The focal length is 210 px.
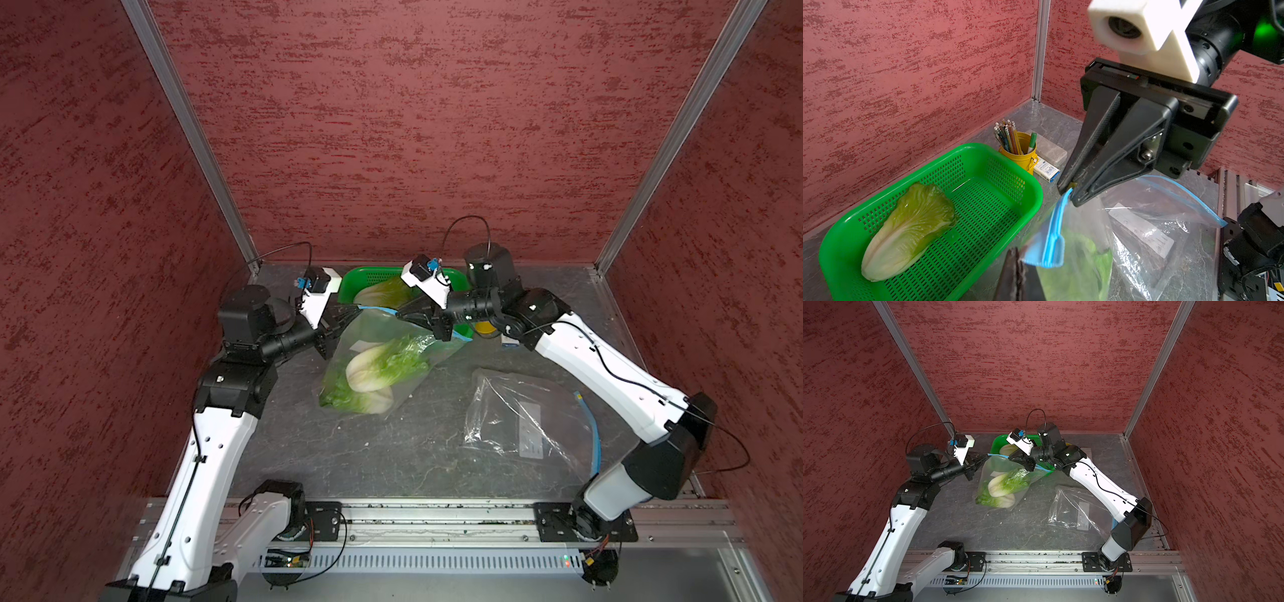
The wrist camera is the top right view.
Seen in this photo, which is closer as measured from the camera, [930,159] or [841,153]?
[841,153]

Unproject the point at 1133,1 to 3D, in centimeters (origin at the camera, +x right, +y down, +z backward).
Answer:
(3.8, -6.0, -9.2)

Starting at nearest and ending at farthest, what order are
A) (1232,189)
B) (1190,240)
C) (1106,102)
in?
(1106,102) → (1190,240) → (1232,189)

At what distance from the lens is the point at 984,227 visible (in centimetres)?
48.9

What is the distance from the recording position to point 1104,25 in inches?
4.43

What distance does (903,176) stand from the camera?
58.8 cm

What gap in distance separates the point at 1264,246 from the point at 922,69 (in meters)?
0.784

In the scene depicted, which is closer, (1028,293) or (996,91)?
(1028,293)

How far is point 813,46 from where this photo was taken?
0.314 meters

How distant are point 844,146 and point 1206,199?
94.3cm

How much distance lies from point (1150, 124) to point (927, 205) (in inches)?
16.37

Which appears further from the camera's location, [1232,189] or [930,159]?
[1232,189]

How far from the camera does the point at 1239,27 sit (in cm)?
19.8

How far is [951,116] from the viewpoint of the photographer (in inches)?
25.43

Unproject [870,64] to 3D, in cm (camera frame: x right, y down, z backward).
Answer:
(-36.8, -17.2, -39.9)

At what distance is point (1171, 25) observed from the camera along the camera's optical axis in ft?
0.334

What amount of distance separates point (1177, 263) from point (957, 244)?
477 mm

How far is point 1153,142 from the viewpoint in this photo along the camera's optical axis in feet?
0.539

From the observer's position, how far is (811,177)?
1.306 ft

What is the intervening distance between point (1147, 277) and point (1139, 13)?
514 mm

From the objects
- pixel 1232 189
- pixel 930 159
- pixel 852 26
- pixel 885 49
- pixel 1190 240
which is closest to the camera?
pixel 852 26

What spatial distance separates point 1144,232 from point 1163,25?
0.541m

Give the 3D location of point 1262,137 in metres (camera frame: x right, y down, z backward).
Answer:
(0.609, -0.038, -0.670)
